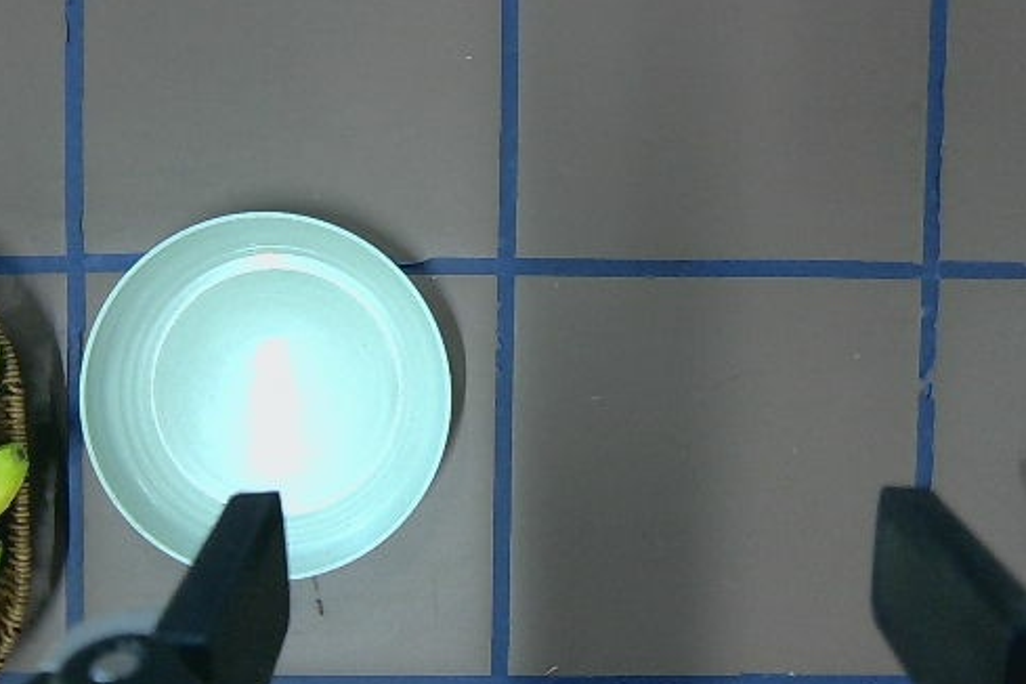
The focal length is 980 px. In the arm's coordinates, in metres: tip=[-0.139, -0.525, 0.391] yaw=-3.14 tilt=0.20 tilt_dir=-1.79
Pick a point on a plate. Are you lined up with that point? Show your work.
Plate: at (265, 355)
Spot straight below the gripper: (515, 337)
Gap right in the image ≈ -0.137 m
Gap up in the image ≈ -0.008 m
Image right, in the arm's axes = (cos(yaw), sin(yaw)) = (cos(-3.14), sin(-3.14)) = (-1.000, -0.002)
Image up, in the arm's axes = (-sin(yaw), cos(yaw)) = (0.002, -1.000)
Move = gap right * image right + gap up * image up = -0.137 * (-1.000, -0.002) + (-0.008) * (0.002, -1.000) = (0.137, 0.008) m
Goal = tip + move = (-0.139, -0.525) + (0.137, 0.008) = (-0.002, -0.517) m
Distance to move = sqrt(0.137^2 + 0.008^2) = 0.137 m
Lined up (within 0.02 m)? 0.137 >= 0.02, so no
